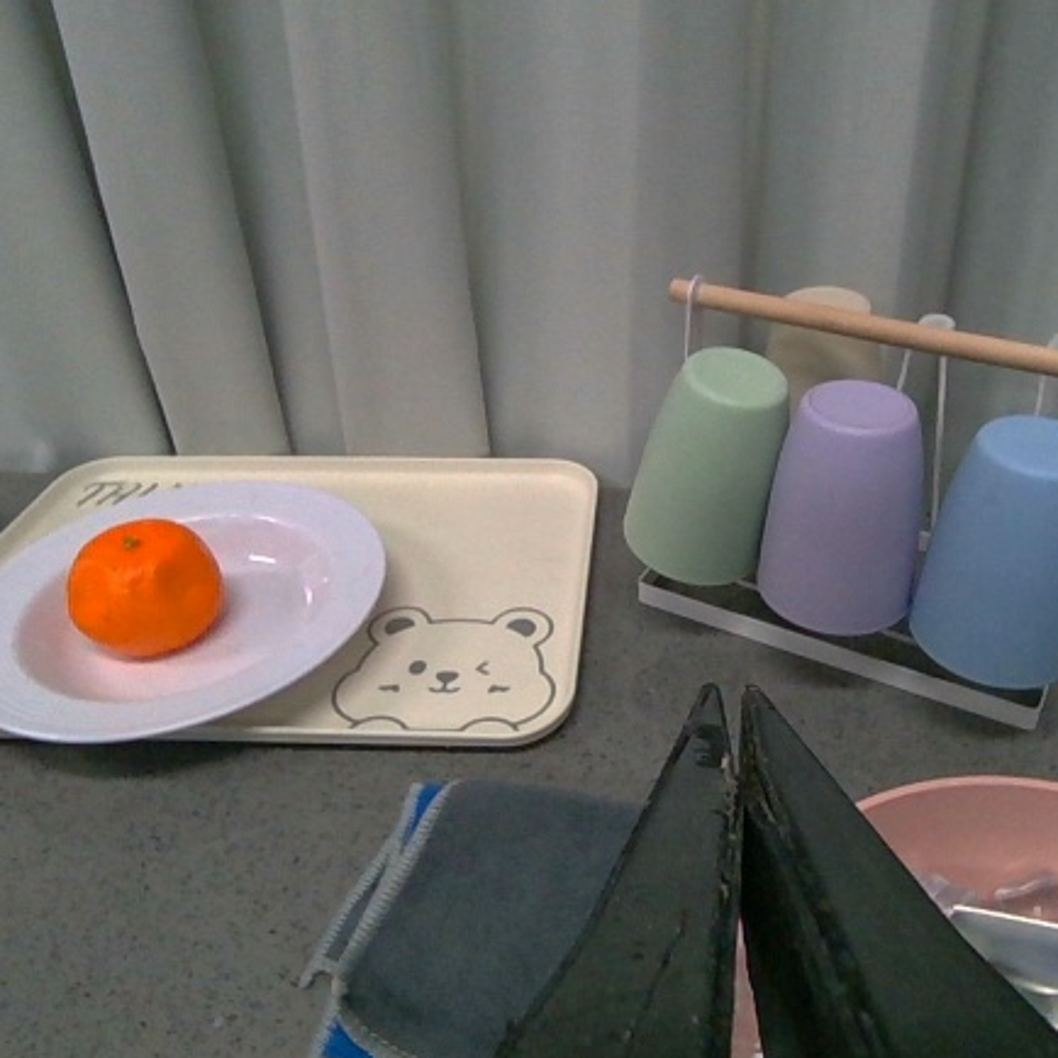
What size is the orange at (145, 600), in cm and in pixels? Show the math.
True span ≈ 7.3 cm
Opposite edges: (145, 520), (145, 656)
Span in the image = 656 − 520 = 136 px
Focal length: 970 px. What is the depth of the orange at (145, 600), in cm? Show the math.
Distance = focal length × true span / span in the image = 970 × 7.3 / 136 = 52.1 cm
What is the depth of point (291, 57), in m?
0.528
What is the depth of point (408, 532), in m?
0.639
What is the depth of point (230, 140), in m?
0.597
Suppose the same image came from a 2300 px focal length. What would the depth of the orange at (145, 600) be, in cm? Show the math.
Distance = focal length × true span / span in the image = 2300 × 7.3 / 136 = 123.5 cm
